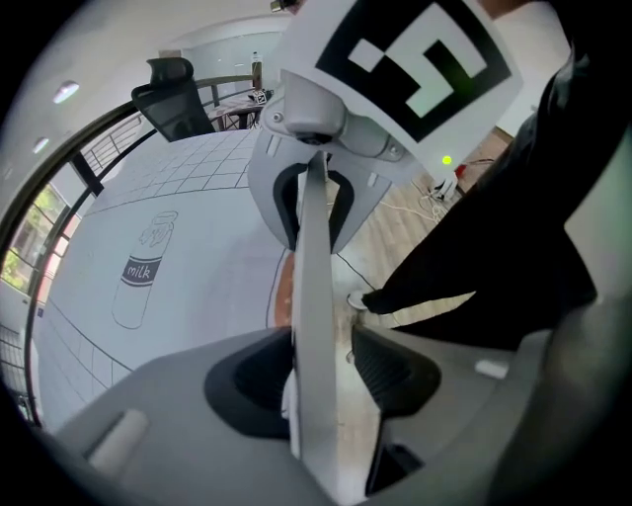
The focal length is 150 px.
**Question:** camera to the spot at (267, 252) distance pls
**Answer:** approximately 17 cm

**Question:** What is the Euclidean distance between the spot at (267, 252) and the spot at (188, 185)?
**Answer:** approximately 25 cm

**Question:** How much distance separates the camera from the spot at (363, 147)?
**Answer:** approximately 7 cm

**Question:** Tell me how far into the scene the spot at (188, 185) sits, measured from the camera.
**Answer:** approximately 22 cm

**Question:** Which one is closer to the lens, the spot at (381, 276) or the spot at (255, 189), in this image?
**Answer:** the spot at (255, 189)

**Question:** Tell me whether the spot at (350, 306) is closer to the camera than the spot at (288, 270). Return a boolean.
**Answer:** false

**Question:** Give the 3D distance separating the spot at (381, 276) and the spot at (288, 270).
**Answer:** approximately 100 cm

